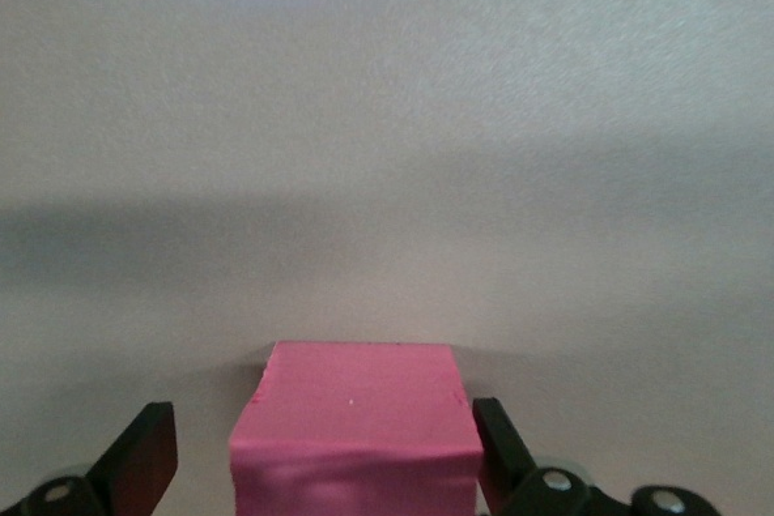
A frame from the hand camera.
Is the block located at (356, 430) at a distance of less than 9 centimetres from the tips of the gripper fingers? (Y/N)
Y
